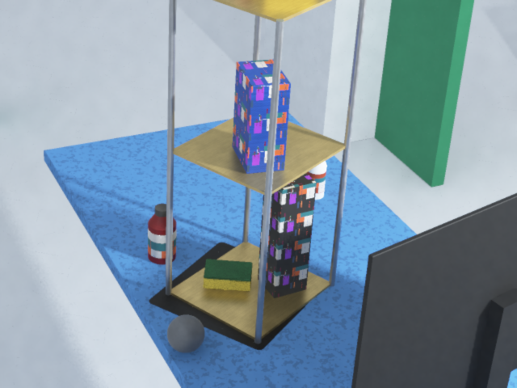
Roughly how far is the ball at pixel x=186, y=334 from the box at pixel x=289, y=237 in the actual scene?
[A] 1.75 m
[B] 0.51 m
[C] 0.94 m
[D] 0.27 m
[D]
Roughly how far is the bottle at pixel x=159, y=236 from the surface at x=243, y=281 in the actual scene?
[A] 0.06 m
[B] 0.35 m
[C] 0.10 m
[D] 0.19 m
[D]
Roughly how far is the surface at x=153, y=218 from the surface at x=219, y=259 in the actual scene?
[A] 0.26 m
[B] 0.15 m
[B]
